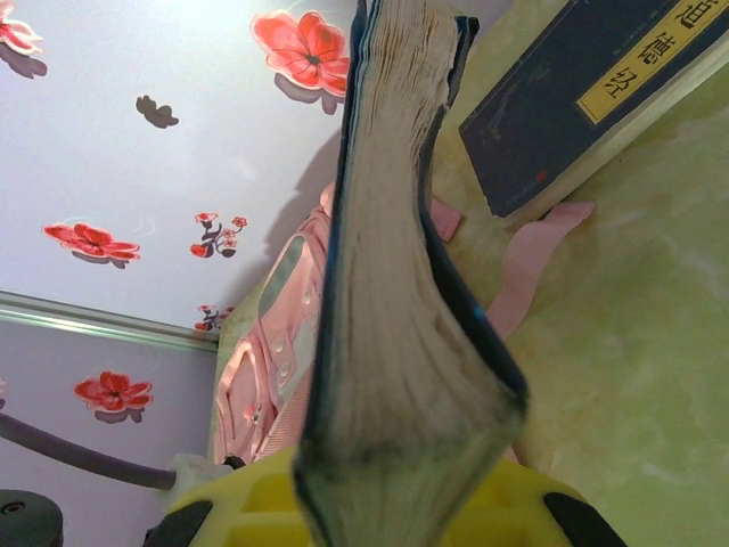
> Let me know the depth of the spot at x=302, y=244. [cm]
~46 centimetres
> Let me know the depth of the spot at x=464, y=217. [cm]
~35 centimetres
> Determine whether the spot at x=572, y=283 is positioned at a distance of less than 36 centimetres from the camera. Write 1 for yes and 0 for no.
1
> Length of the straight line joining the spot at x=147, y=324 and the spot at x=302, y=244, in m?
~0.51 metres
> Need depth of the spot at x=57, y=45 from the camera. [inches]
~16 inches
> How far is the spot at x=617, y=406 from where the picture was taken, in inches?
~9 inches
